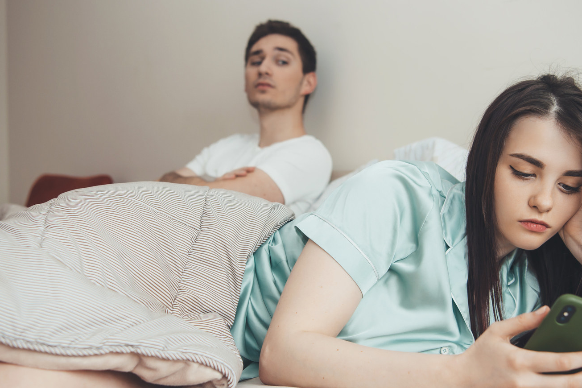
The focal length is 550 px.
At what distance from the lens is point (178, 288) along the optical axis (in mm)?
849

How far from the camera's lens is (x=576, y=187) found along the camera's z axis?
2.78 ft

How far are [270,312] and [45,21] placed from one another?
3.39 meters

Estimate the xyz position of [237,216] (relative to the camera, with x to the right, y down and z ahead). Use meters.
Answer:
(-0.09, 0.04, 0.97)

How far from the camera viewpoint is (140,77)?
2.90 metres

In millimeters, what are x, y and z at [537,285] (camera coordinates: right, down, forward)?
(456, 170, 996)

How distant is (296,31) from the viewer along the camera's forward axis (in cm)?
197

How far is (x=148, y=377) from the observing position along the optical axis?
65 cm

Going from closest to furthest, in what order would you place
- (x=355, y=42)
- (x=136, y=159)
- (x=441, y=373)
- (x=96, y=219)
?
(x=441, y=373) < (x=96, y=219) < (x=355, y=42) < (x=136, y=159)

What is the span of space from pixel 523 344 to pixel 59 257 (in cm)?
78

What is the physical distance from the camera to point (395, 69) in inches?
68.0

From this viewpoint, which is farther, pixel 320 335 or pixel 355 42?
pixel 355 42

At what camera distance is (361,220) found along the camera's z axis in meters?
0.81

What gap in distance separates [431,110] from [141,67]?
5.88ft

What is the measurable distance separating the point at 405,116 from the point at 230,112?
967 mm

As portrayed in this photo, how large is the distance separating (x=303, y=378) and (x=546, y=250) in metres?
0.54

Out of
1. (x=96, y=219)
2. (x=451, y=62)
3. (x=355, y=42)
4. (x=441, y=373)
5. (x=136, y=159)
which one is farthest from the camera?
(x=136, y=159)

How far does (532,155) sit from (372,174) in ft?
0.80

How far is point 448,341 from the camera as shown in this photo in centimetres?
87

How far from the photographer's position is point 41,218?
2.66 ft

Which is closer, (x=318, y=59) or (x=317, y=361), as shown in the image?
(x=317, y=361)

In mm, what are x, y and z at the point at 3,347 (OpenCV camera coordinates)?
(-309, 166, 604)
